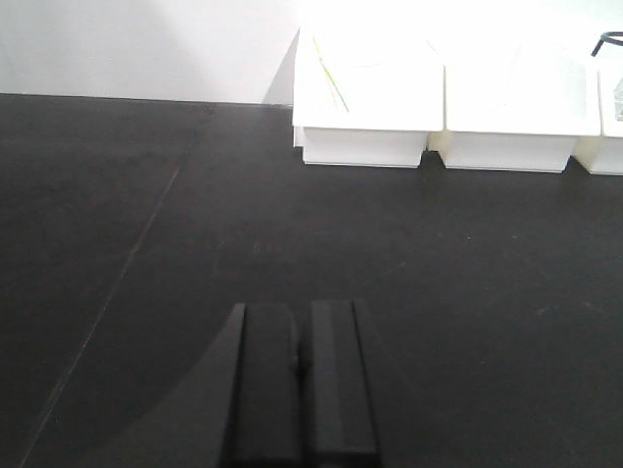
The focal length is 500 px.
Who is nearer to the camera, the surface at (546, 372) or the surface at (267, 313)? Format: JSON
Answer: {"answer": "surface at (267, 313)"}
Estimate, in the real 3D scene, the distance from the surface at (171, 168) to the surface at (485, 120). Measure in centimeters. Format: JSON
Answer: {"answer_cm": 32.7}
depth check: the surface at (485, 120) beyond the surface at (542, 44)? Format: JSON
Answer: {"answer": false}
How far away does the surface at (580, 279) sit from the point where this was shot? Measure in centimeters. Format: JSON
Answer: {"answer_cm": 40.3}
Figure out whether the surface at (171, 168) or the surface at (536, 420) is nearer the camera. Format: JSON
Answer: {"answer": "surface at (536, 420)"}
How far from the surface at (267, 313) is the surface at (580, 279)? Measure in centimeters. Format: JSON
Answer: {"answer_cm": 36.7}
